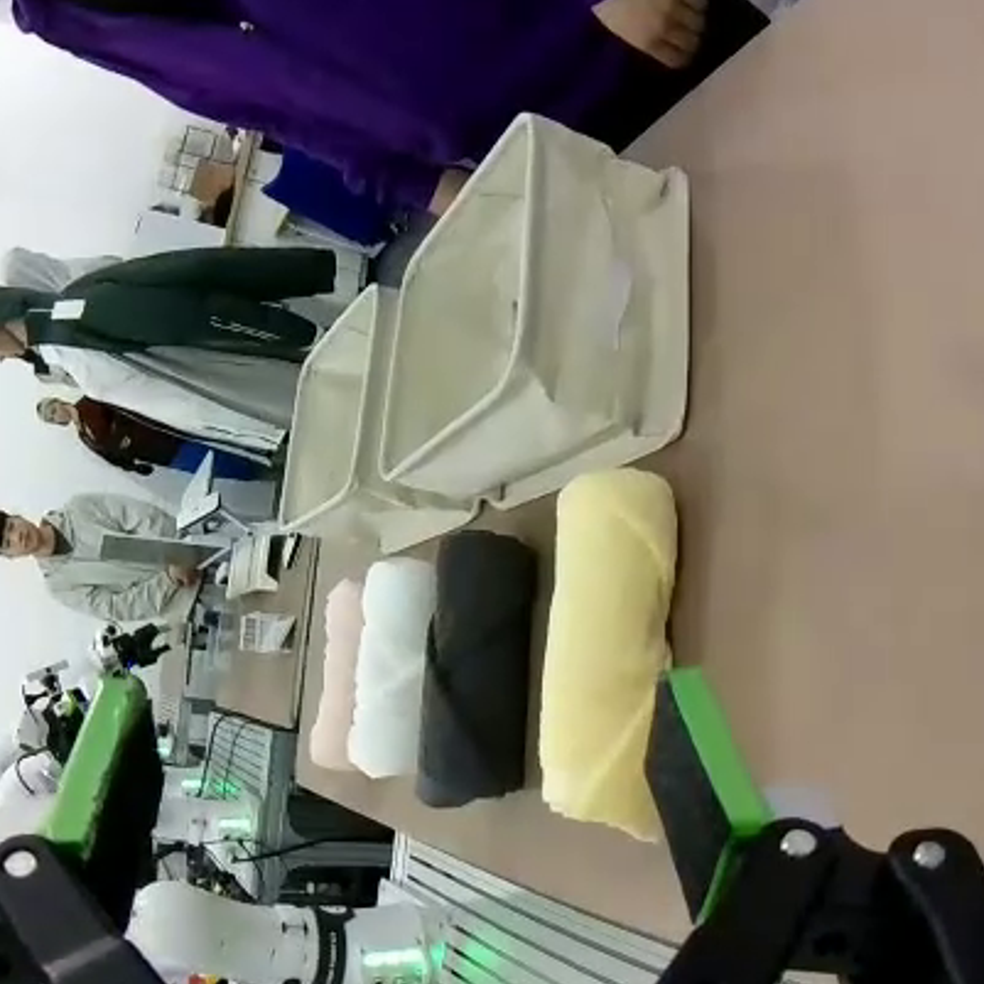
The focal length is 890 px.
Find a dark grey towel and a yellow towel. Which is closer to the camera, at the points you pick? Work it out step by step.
Dark grey towel: at (479, 634), depth ≈ 67.6 cm
Yellow towel: at (604, 658), depth ≈ 50.7 cm
Compare the depths: 50.7 < 67.6
Answer: yellow towel
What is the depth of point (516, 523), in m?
0.775
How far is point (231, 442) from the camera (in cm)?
245.3
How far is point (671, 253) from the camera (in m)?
0.603
